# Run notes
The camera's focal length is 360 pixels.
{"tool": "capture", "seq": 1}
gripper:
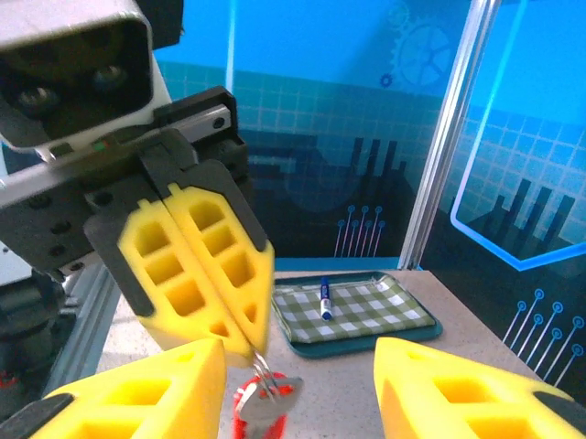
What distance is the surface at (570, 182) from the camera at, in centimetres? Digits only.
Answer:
57.5
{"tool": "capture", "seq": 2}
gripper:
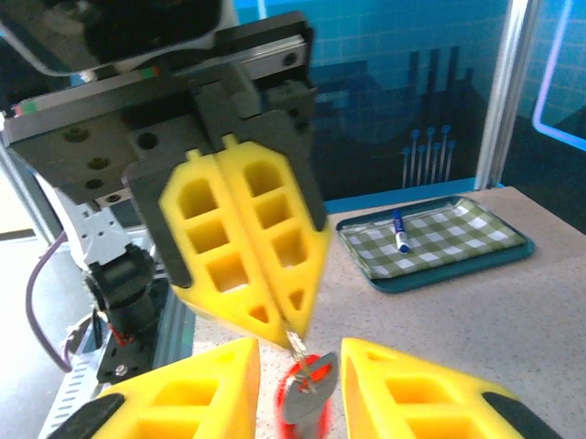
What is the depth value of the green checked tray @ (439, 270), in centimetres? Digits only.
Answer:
59.3
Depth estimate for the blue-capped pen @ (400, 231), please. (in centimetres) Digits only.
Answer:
66.8
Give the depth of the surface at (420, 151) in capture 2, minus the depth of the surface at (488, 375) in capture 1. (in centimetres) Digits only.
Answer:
76.0
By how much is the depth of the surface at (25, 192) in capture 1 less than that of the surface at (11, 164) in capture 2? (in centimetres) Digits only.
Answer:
57.9
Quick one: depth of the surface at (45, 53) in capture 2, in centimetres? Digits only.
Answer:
7.7
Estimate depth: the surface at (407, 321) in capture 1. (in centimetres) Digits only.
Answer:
68.0
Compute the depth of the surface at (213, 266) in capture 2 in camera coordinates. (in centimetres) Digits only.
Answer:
10.2
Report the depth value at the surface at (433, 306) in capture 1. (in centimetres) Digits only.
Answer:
75.9
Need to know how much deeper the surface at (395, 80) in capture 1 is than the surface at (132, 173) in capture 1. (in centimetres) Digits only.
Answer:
63.4
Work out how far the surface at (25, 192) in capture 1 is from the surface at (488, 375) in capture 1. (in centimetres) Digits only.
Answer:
13.9
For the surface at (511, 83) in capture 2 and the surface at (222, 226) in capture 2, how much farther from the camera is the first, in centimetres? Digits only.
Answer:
64.2
